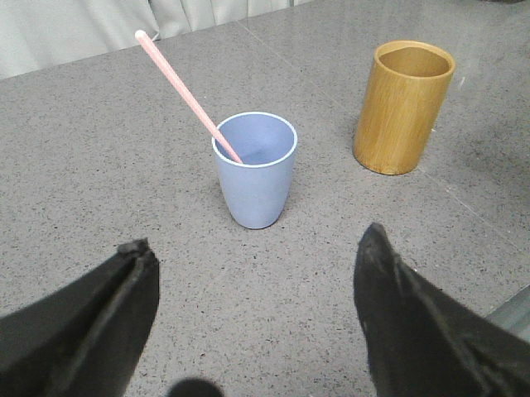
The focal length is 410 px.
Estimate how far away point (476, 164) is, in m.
0.500
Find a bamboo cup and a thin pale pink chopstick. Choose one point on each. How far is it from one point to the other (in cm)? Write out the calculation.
Bamboo cup: at (412, 112), depth ≈ 41.9 cm
Thin pale pink chopstick: at (146, 43), depth ≈ 28.3 cm
Difference in the image plane ≈ 23.5 cm
Depth difference = 41.9 - 28.3 = 13.6 cm
Distance = √(difference in the image plane² + depth difference²) = √(23.5² + 13.6²) = 27.2 cm
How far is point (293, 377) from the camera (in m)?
0.326
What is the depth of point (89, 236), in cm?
42.4
